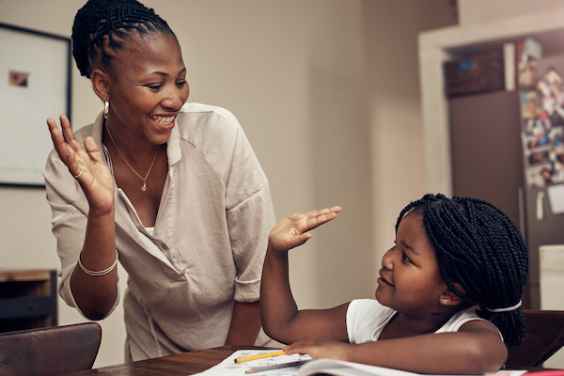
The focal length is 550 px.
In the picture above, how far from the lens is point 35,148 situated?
8.09 ft

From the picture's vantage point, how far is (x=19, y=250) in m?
2.43

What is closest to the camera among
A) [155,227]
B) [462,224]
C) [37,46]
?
[462,224]

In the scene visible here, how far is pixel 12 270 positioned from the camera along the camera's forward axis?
197cm

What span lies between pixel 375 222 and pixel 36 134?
275 cm

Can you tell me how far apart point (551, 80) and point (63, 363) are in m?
3.00

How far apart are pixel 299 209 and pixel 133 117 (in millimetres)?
2627

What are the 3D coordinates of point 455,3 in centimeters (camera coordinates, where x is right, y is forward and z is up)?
(159, 501, 169)

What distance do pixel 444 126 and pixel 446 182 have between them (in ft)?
1.15

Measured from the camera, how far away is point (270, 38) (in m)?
3.59

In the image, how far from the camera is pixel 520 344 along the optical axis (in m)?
0.89

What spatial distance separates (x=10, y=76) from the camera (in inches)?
95.7

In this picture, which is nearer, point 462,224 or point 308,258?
point 462,224

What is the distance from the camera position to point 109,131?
1.29 meters

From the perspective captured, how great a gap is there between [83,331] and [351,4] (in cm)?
393

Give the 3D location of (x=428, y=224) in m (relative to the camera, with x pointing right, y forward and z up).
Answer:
(0.22, 0.84, -0.06)

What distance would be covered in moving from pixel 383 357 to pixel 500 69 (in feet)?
9.82

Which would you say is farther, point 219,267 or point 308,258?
point 308,258

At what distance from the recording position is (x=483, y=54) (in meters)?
3.39

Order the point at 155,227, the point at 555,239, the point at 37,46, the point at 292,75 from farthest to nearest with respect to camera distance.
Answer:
the point at 292,75
the point at 555,239
the point at 37,46
the point at 155,227

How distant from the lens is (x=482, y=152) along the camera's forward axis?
3326 mm

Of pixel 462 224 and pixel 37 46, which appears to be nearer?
pixel 462 224

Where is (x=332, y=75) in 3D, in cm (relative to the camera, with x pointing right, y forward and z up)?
(38, 409, 84)
